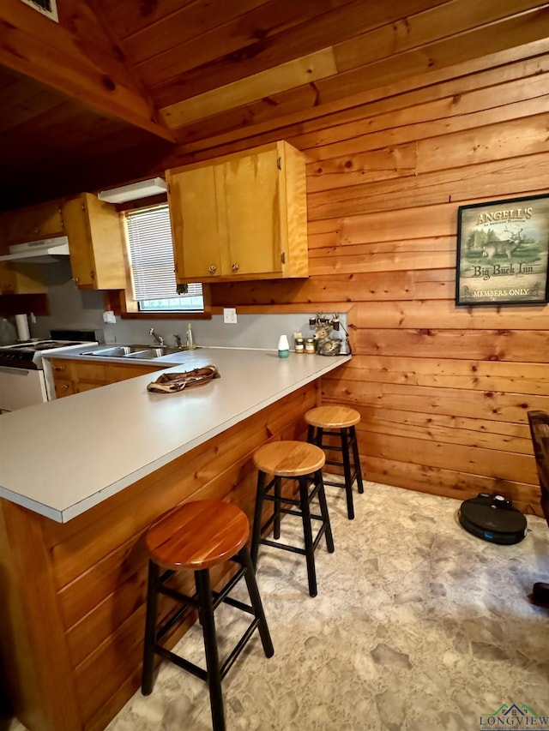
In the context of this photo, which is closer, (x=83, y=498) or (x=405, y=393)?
(x=83, y=498)

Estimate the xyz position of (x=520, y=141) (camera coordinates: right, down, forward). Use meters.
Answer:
(1.24, -1.13, 1.91)

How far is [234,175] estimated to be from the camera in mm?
2367

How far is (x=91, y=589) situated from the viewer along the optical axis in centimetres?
112

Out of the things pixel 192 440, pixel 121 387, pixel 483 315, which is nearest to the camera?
pixel 192 440

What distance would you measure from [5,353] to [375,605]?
3405 mm

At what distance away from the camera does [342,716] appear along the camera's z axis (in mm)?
1223

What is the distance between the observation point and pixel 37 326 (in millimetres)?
4168

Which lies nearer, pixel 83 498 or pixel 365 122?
pixel 83 498

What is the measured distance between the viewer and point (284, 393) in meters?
1.65

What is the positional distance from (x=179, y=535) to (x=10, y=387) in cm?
288

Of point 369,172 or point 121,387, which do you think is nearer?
point 121,387

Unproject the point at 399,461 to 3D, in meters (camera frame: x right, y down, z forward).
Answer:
(0.85, 0.65, 2.55)

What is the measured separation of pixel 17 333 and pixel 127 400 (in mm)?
3291

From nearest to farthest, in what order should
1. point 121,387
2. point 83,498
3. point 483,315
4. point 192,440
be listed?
point 83,498
point 192,440
point 121,387
point 483,315

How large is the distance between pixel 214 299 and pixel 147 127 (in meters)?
1.27

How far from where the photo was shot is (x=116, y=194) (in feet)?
9.70

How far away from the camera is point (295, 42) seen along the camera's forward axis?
205 cm

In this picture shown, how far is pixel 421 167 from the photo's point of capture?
7.05ft

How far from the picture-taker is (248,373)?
2033mm

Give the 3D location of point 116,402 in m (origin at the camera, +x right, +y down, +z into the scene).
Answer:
(-0.66, 0.15, 1.58)

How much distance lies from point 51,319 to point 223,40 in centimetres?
316

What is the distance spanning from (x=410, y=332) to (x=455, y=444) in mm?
754
